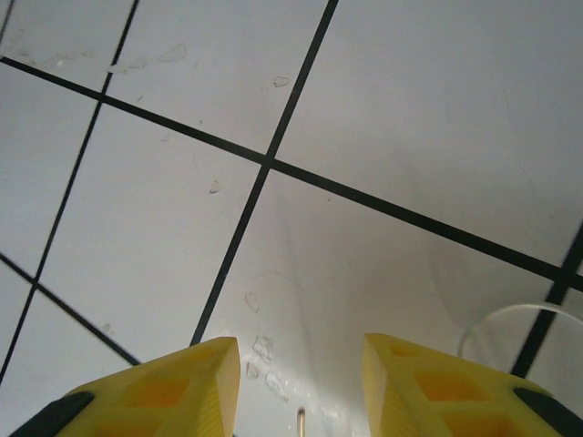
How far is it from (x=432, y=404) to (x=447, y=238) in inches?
2.44

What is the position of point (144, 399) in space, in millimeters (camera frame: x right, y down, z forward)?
(-29, 34, 69)

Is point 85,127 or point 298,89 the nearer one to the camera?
point 298,89

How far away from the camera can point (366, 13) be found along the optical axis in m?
0.13

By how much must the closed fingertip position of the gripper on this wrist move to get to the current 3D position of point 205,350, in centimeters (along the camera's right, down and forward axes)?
(-2.2, -0.5, -1.2)

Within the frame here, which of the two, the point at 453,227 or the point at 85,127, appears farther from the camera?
the point at 85,127

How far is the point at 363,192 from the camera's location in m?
0.12

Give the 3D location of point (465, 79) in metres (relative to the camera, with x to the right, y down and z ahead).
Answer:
(0.054, -0.045, 0.112)

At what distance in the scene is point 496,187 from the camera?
0.348 ft

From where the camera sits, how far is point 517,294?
4.00 inches

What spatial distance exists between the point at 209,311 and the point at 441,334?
8.4 cm

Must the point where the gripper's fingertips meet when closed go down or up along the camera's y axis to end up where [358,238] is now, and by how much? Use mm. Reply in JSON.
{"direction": "up", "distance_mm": 29}

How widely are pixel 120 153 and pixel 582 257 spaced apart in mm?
178

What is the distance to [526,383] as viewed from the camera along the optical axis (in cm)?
6.5

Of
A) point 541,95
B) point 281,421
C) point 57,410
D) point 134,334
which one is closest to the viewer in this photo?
point 57,410

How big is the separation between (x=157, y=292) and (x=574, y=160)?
0.500 feet

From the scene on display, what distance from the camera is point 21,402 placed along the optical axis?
178mm

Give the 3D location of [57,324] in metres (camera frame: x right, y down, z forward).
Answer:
(-0.113, 0.050, 0.173)

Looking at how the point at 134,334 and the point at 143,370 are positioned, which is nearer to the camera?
the point at 143,370

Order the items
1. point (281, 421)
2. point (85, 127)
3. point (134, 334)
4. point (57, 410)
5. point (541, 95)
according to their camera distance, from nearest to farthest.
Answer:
point (57, 410) < point (541, 95) < point (281, 421) < point (134, 334) < point (85, 127)

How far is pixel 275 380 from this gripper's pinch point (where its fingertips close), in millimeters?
42

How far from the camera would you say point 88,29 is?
0.598 feet

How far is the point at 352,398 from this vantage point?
117 millimetres

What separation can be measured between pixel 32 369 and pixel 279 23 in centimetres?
19.9

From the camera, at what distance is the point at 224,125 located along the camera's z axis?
145mm

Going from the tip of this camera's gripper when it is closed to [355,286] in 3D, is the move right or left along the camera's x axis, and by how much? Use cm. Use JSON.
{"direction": "right", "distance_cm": 1.9}

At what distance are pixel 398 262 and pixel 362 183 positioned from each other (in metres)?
0.03
